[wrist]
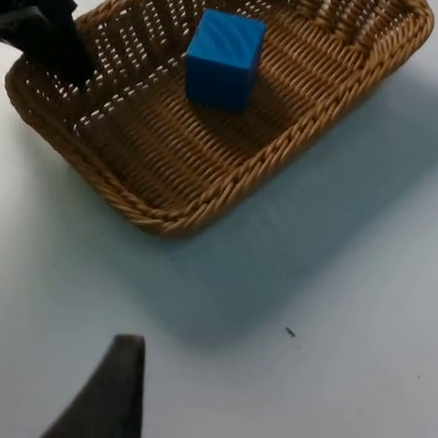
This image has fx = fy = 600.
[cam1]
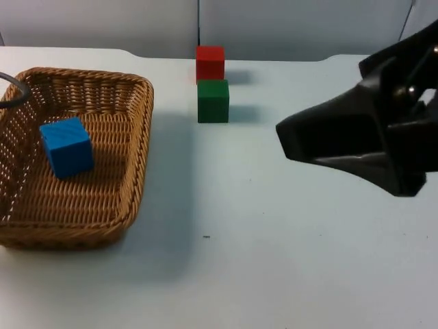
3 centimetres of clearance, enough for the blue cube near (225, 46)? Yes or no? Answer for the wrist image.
no

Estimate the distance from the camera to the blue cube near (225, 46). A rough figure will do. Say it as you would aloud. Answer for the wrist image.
forty-six centimetres

